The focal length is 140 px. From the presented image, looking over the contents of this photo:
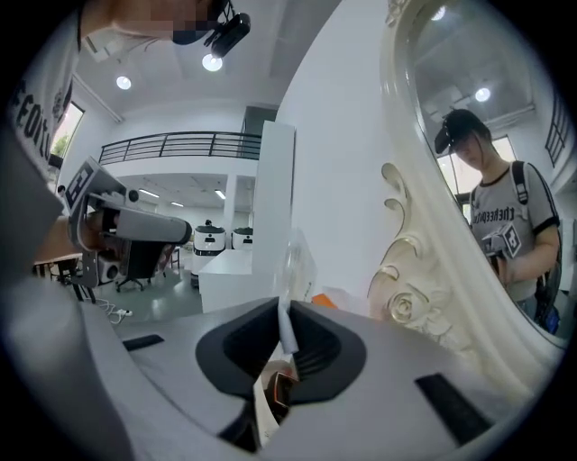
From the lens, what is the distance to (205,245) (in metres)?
1.943

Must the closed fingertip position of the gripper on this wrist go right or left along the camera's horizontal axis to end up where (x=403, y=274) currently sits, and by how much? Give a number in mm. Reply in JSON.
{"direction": "right", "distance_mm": 178}

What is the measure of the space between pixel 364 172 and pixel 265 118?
4217 mm

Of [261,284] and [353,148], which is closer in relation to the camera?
[353,148]

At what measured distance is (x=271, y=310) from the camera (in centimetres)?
9.2

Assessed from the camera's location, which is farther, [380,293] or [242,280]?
[242,280]

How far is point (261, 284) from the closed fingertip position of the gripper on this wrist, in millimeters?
804

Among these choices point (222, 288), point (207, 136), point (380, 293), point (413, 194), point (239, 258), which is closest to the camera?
point (413, 194)

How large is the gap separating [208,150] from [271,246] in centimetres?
338.9

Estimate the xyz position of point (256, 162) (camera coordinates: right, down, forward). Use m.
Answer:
(-0.779, -1.563, 2.976)

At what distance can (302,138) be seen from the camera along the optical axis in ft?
2.347

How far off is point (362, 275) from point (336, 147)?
0.365 m

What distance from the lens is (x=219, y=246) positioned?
2.077 m

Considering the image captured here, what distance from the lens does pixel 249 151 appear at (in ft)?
10.012

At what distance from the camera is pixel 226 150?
289.3cm

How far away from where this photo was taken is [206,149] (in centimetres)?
276.3

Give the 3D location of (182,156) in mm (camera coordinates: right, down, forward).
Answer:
(-2622, -1778, 2589)

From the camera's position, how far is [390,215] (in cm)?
19.7

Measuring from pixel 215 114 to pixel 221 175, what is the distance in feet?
6.438

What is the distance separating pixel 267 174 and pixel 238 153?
9.479 ft

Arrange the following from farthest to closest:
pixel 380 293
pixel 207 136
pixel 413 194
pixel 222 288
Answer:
pixel 207 136 → pixel 222 288 → pixel 380 293 → pixel 413 194

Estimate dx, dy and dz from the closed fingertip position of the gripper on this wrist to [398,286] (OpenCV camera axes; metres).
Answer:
(0.173, 0.036, 0.058)

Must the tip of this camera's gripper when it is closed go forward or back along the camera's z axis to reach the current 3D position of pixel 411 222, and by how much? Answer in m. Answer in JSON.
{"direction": "forward", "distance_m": 0.050}

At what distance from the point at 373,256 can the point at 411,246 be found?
0.081m

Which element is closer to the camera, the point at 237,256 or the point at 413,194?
the point at 413,194

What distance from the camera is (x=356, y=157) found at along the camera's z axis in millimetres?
282

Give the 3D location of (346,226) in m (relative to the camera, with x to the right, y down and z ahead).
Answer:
(0.142, -0.005, 0.322)
